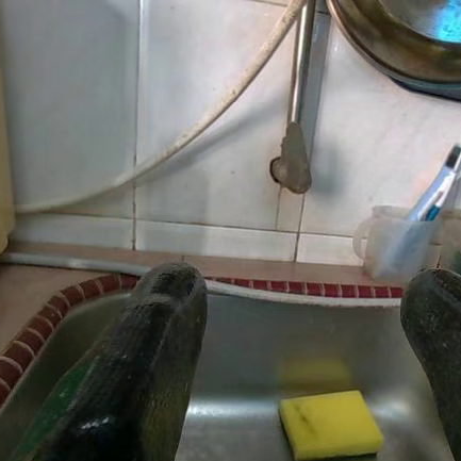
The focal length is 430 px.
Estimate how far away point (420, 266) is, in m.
0.485
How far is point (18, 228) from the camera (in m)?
0.462
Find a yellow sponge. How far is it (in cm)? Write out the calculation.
Position in the image: (326, 425)
Edges: (286, 431), (374, 420)
Apparent size = sqrt((374 - 286)^2 + (431 - 420)^2) = 89 px
Actual size: about 9.7 cm
Depth = focal length * actual size / apparent size = 430 * 9.7 / 89 = 46.9 cm
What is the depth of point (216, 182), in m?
0.482
